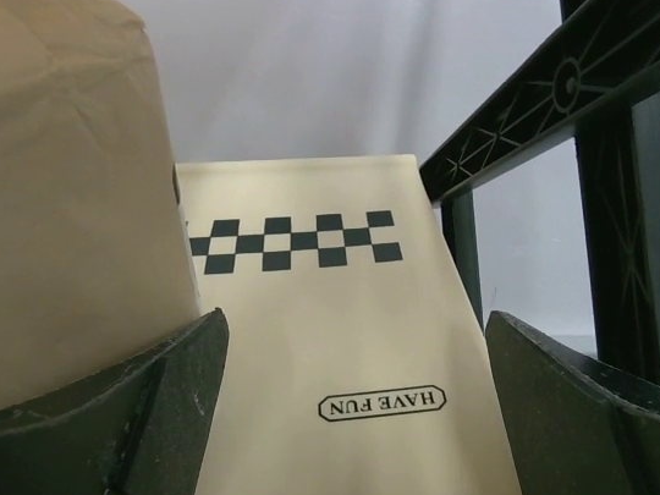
Is the tan paper-wrapped towel roll located at (84, 279) rightward of where the gripper currently is?
A: No B: Yes

A: No

